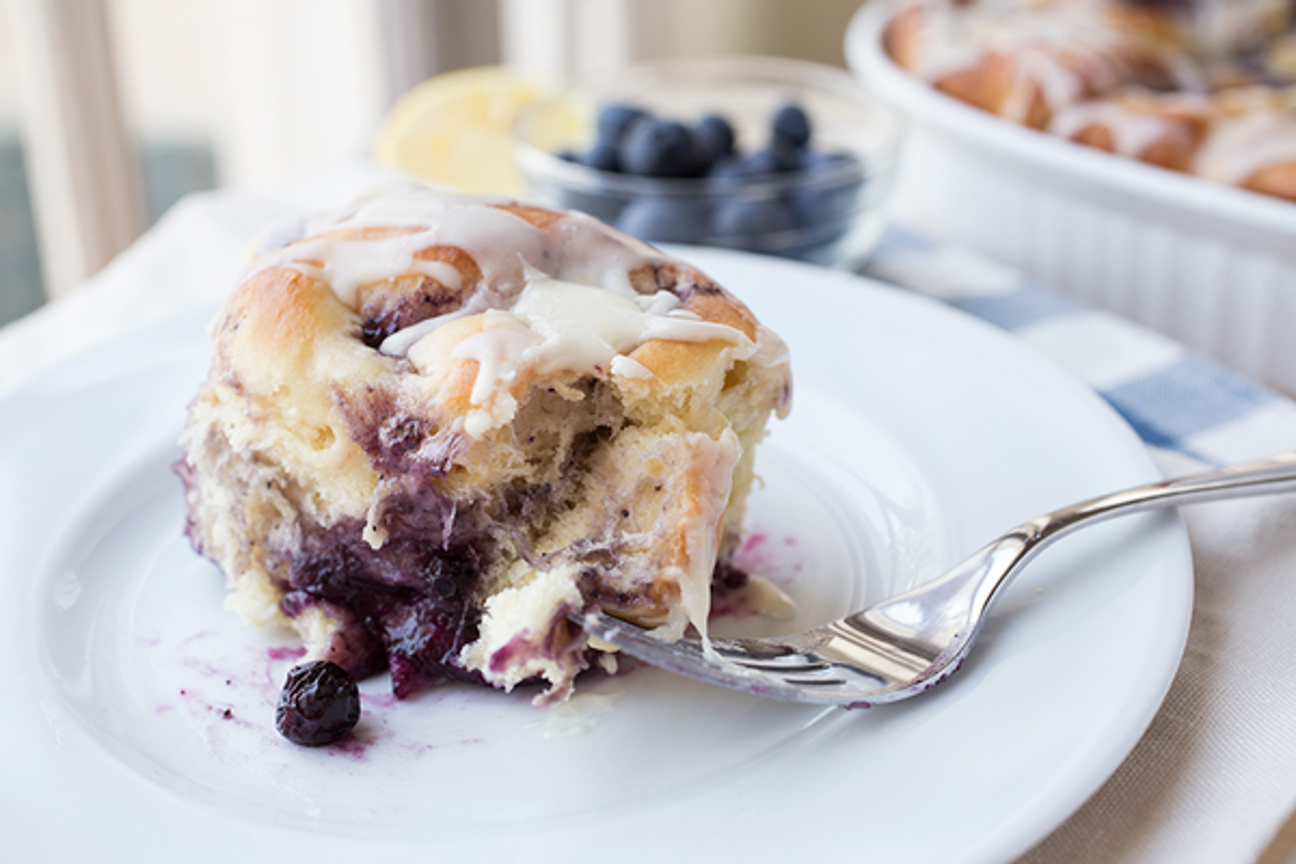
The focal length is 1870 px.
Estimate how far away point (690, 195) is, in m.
0.48
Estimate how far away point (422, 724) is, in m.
0.34
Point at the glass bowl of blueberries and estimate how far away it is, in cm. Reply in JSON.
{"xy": [720, 156], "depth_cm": 51.1}
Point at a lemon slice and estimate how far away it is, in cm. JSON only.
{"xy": [461, 128], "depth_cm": 55.2}
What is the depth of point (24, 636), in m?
0.35
